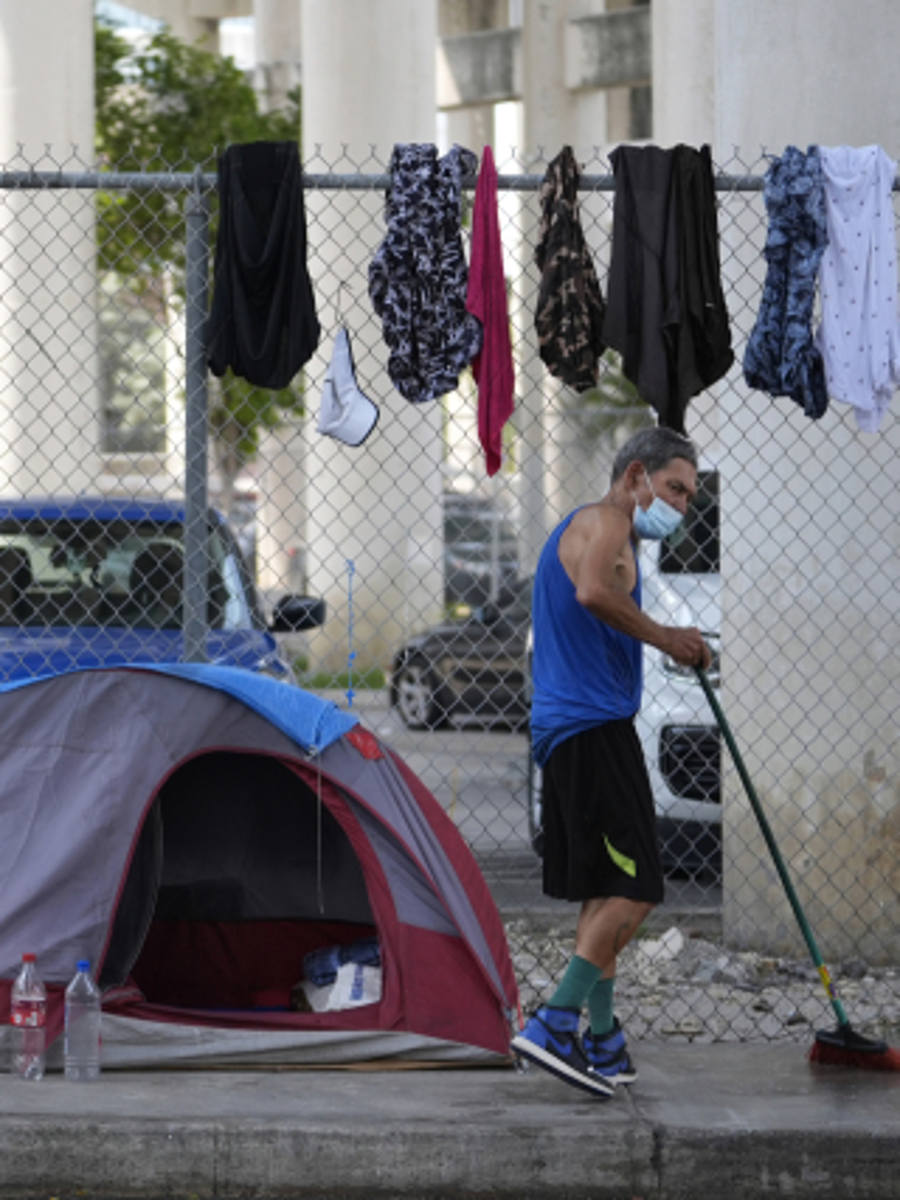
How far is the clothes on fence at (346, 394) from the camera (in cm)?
1331.2
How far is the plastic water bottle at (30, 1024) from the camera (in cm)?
1183.6
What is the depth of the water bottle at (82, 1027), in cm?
1193.0
